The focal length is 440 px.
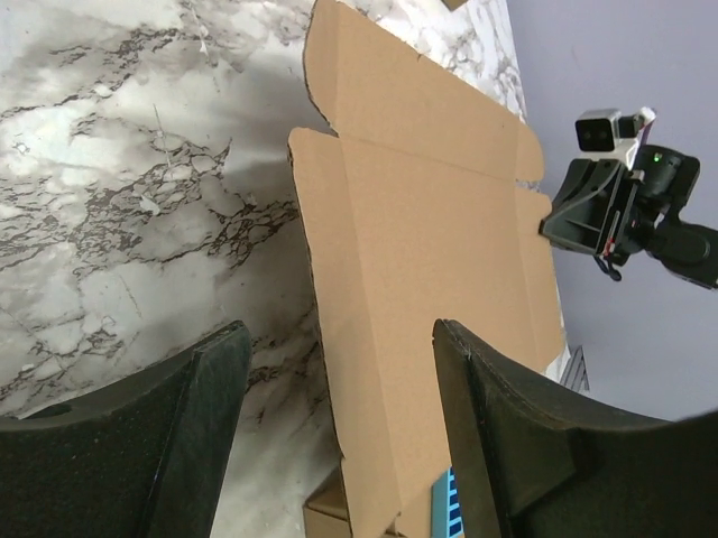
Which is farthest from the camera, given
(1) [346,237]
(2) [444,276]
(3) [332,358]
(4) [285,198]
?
(2) [444,276]

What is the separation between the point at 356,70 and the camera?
0.682ft

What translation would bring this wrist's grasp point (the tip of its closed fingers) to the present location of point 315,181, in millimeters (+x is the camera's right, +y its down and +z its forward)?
(-11, -55, 24)

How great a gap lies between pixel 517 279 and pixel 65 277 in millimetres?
325

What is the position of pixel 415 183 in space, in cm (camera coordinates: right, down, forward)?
(3.1, -5.4, 25.9)

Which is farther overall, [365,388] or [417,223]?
[417,223]

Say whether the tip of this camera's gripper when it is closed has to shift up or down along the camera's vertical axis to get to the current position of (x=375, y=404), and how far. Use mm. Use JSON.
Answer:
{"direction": "down", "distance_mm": 36}

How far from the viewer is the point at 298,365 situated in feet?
0.800

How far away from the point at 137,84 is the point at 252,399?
0.494ft

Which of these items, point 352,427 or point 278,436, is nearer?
point 352,427

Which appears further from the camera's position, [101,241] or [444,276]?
[444,276]

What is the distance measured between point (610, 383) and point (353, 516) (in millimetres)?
788

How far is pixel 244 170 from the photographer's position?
0.224 metres

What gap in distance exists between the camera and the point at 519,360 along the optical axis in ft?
1.163

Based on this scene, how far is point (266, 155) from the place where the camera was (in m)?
0.238

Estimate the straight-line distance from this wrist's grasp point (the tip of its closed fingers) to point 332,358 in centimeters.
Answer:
1.9

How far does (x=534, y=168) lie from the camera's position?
1.414 ft

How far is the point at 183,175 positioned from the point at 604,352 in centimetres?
79.6

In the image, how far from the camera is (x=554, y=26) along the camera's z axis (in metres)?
0.655

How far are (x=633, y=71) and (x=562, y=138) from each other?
126 mm

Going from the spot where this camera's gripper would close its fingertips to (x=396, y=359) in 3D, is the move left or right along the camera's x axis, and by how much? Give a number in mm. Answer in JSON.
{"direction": "right", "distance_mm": 23}

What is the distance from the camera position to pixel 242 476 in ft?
0.680

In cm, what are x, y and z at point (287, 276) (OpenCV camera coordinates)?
(-4.2, 0.1, 24.3)

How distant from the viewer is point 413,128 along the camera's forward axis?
0.257 m

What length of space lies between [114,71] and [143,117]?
0.063 feet

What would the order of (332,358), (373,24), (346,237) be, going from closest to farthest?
1. (332,358)
2. (346,237)
3. (373,24)

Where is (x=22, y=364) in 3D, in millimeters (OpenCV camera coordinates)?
(-112, 30, 143)
